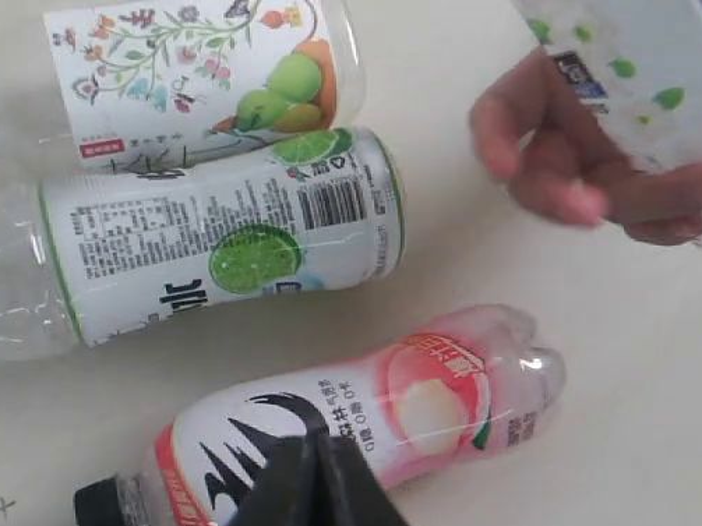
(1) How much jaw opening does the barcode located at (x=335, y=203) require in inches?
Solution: 0.6
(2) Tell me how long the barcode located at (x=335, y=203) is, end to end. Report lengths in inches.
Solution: 1.0
